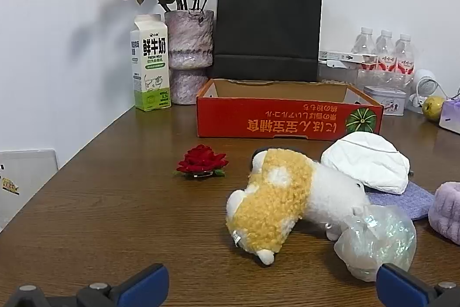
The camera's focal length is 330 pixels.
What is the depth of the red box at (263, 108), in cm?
57.0
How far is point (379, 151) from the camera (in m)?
0.400
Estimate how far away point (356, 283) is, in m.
0.250
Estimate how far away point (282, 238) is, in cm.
26.6
